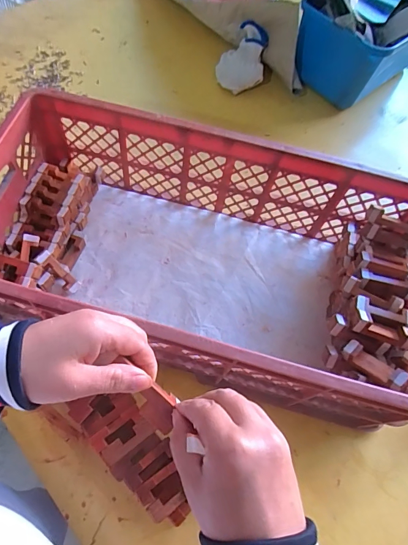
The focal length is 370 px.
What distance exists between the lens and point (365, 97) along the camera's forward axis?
858 mm

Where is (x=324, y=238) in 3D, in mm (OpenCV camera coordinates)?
(213, -58, 680)

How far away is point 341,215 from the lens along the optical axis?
62.3 cm

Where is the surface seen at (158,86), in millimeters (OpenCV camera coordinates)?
(-107, -425, 860)

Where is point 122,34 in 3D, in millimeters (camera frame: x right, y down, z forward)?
(-197, -566, 891)

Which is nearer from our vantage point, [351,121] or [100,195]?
[100,195]

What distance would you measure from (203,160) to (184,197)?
0.321 feet

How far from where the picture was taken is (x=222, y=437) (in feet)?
0.67

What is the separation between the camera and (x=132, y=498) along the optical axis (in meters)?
0.47

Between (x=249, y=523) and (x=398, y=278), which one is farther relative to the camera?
(x=398, y=278)

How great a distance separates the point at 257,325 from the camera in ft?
1.97

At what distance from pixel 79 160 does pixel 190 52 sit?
424 millimetres

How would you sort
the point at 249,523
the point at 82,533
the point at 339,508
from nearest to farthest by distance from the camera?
1. the point at 249,523
2. the point at 82,533
3. the point at 339,508

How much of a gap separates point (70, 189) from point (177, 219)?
0.628 ft

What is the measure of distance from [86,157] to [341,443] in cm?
61.7

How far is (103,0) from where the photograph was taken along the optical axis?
947 millimetres

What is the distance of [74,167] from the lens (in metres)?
0.66

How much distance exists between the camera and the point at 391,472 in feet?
1.74

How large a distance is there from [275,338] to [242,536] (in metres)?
0.42

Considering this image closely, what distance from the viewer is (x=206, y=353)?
0.40 m

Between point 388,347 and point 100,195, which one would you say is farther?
point 100,195

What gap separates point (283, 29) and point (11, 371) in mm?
831

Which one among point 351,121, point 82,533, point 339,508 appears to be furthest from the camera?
point 351,121
